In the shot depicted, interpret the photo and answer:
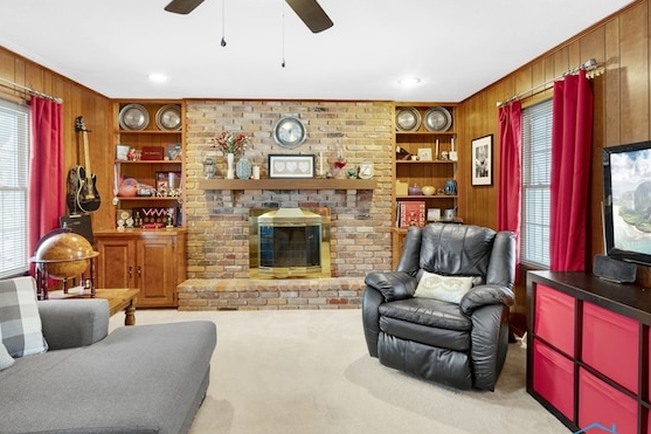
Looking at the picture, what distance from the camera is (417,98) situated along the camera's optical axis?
185 inches

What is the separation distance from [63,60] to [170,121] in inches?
56.7

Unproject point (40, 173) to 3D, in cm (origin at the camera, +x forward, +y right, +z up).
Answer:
(332, -248, 37)

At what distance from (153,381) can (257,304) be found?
9.09 ft

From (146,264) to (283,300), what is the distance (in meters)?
1.59

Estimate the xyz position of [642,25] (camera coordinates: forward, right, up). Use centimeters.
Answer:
(233, 189, 114)

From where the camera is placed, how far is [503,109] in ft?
12.3

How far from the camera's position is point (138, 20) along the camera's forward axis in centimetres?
262

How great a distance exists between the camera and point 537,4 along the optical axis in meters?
2.41

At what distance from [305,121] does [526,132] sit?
8.00 feet

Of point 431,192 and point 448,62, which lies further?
point 431,192

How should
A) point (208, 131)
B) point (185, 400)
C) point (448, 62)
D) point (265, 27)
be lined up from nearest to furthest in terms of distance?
point (185, 400), point (265, 27), point (448, 62), point (208, 131)

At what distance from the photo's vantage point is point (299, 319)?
156 inches

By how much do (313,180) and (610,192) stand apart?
2952mm

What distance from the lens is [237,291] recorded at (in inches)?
169

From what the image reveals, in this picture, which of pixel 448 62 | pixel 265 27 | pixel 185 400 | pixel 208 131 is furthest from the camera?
pixel 208 131

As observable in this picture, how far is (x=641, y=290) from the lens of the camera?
202 centimetres

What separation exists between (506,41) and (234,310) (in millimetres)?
3644

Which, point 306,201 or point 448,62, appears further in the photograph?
point 306,201

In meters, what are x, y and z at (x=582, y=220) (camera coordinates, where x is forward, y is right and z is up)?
(2.65, 1.77, -0.03)

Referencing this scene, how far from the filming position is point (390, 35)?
9.43ft

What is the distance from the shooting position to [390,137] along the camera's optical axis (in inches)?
190

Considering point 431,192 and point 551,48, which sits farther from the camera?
point 431,192
